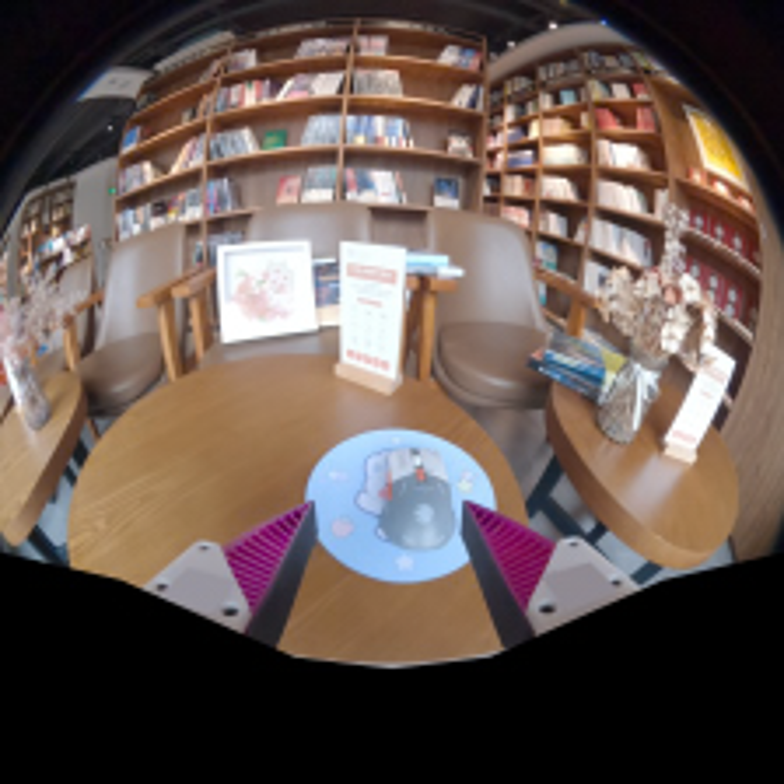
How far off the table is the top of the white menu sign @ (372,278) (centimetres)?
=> 20.3
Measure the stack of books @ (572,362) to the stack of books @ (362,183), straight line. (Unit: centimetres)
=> 157.7
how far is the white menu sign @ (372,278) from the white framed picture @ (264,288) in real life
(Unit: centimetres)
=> 54.2
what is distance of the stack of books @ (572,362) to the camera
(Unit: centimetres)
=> 52.8
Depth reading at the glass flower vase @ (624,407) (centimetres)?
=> 37.2
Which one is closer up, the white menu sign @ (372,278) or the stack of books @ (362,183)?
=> white menu sign
